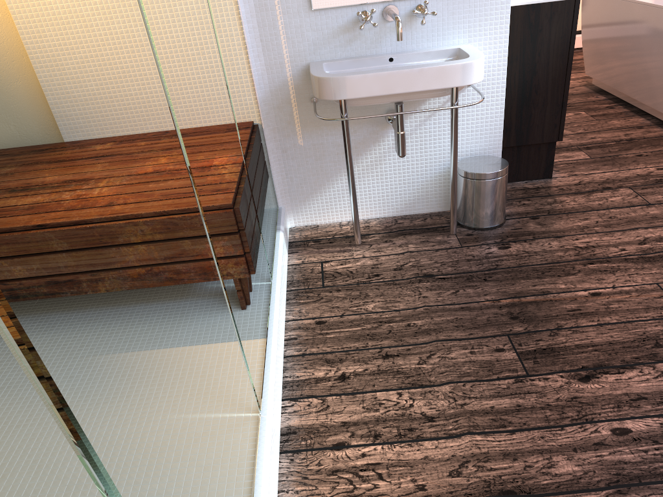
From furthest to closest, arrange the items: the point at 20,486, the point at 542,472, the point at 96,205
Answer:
the point at 542,472 → the point at 96,205 → the point at 20,486

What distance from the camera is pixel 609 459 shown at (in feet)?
4.81

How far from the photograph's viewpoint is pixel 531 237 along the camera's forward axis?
8.08 feet

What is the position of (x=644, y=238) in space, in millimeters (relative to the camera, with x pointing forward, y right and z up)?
(2357, 1286, 136)

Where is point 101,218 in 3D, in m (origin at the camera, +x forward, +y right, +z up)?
(0.66, -0.27, 0.06)

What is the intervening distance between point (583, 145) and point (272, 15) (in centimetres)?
202

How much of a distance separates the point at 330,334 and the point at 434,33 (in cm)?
129

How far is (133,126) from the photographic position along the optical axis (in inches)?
32.2

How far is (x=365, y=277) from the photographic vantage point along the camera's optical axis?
2316mm

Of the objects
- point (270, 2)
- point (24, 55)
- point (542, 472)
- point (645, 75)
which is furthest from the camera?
point (645, 75)

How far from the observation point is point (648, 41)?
134 inches

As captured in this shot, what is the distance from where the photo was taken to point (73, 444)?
0.54 metres

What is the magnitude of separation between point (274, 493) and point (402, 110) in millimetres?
1455

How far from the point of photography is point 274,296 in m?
2.03

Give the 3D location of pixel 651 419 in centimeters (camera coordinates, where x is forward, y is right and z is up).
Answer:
(156, 87, -40)

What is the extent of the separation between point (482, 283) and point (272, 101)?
1152 mm

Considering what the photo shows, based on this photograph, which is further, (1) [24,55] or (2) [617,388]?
(2) [617,388]

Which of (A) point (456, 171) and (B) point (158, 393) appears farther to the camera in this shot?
(A) point (456, 171)

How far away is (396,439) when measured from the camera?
1595mm

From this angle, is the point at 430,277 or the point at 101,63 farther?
the point at 430,277

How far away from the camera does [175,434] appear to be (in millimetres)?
831

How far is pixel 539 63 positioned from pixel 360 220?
42.9 inches

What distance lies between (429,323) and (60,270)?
1595mm
